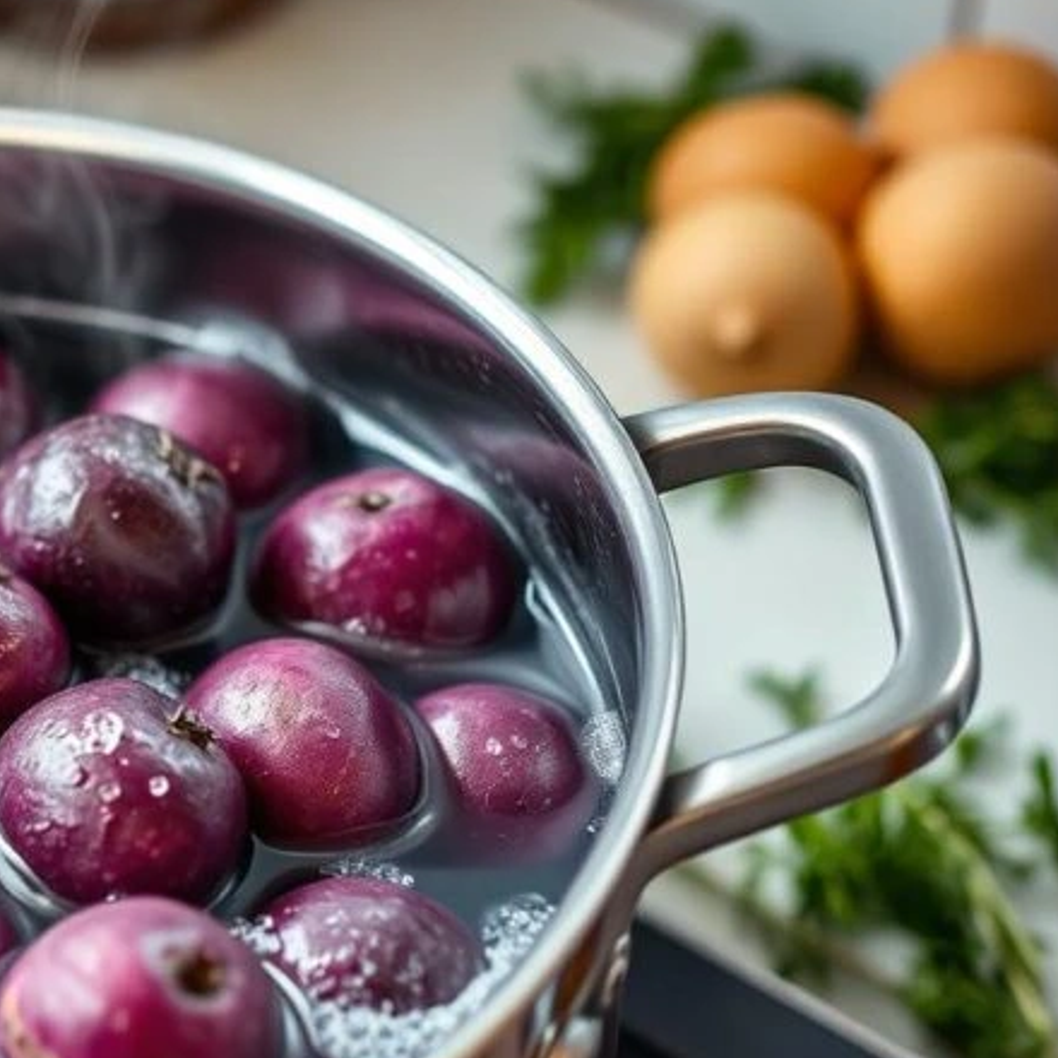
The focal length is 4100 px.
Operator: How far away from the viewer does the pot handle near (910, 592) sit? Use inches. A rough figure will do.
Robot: 27 inches, roughly.
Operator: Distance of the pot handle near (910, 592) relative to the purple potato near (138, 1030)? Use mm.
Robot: It comes to 150 millimeters.
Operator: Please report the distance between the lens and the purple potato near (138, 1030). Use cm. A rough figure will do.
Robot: Approximately 65 centimeters.
